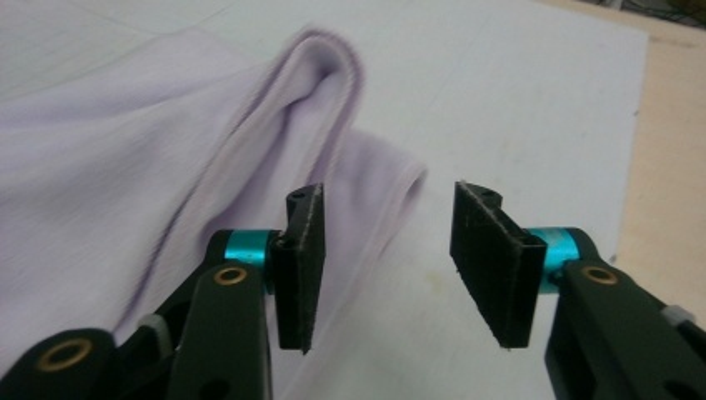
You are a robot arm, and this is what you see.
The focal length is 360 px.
(1) Distance from camera to the surface at (410,97) minus distance to the surface at (603,382): what is it (mm)?
Solution: Approximately 192 mm
(2) Say the depth of the surface at (675,94). [mm]
Solution: Approximately 288 mm
(3) The surface at (611,142): less than 100 mm from camera?
Solution: No
(4) What is the direct line distance between the surface at (80,69) and the surface at (495,237) (mm)?
Solution: Approximately 307 mm
(5) how far away is the surface at (613,167) from the camera in this shot
[mm]
Solution: Approximately 213 mm
(6) How much distance separates the camera from the surface at (80,69) (mm)?
Solution: Approximately 259 mm
(7) Looking at this photo, what's the depth of the surface at (495,237) (mm)?
Solution: Approximately 81 mm
